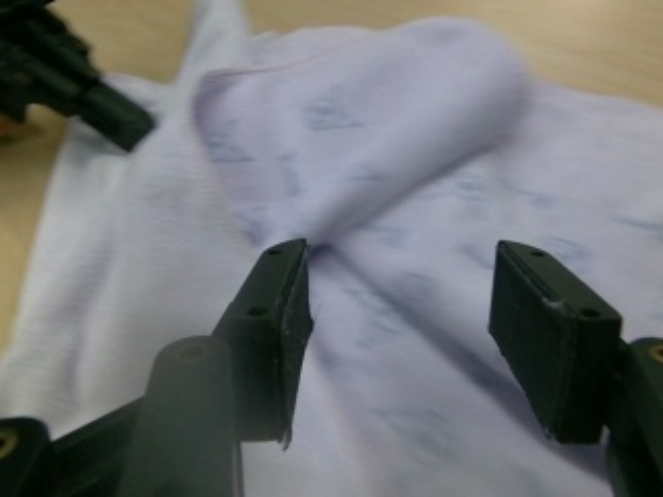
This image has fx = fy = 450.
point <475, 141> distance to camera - 21.6 centimetres
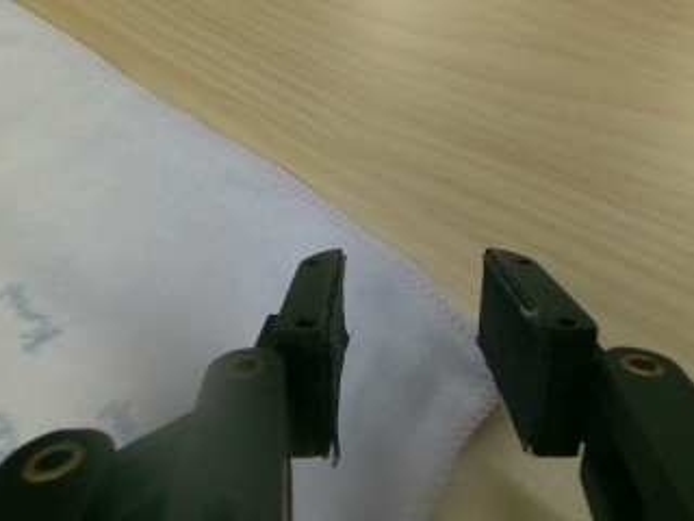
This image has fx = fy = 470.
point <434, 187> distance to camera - 14.9 centimetres
